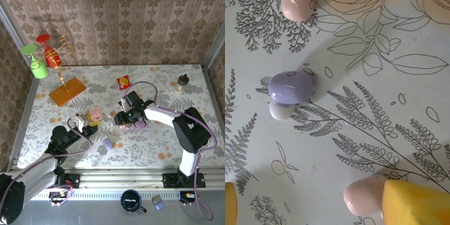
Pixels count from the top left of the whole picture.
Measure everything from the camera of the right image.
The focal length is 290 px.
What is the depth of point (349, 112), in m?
0.131
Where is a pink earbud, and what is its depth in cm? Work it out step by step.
Position in the image: (363, 195)
Edge pixels: (362, 216), (366, 177)
Apparent size = √((366 − 362)² + (216 − 177)²) = 39 px
Actual size ≈ 1.6 cm
Distance = focal length × actual size ÷ apparent size = 290 × 1.6 ÷ 39 = 11.9 cm
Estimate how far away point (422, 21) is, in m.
0.114
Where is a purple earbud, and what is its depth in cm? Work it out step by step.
Position in the image: (291, 88)
Edge pixels: (270, 95), (311, 95)
Apparent size = 311 − 270 = 41 px
Actual size ≈ 1.9 cm
Distance = focal length × actual size ÷ apparent size = 290 × 1.9 ÷ 41 = 13.4 cm
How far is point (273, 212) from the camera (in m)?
0.156
